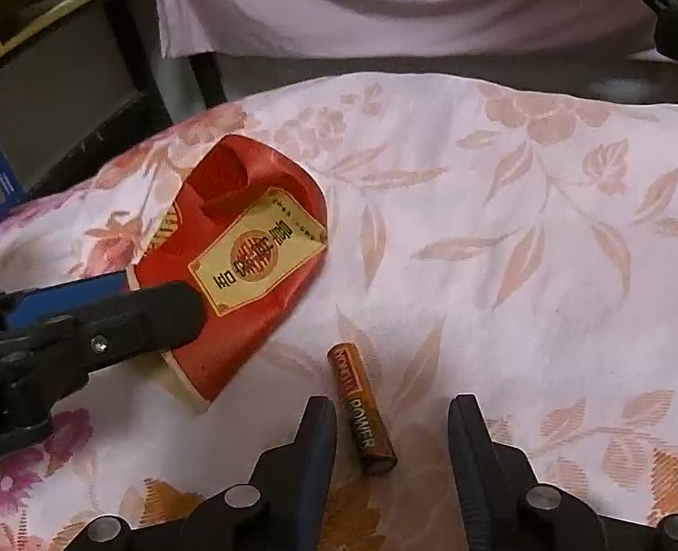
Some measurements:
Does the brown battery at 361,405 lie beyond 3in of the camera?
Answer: yes
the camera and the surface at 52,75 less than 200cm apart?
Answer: yes
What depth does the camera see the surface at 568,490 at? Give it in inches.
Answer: 3.7in
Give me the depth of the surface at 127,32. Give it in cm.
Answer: 121.2cm
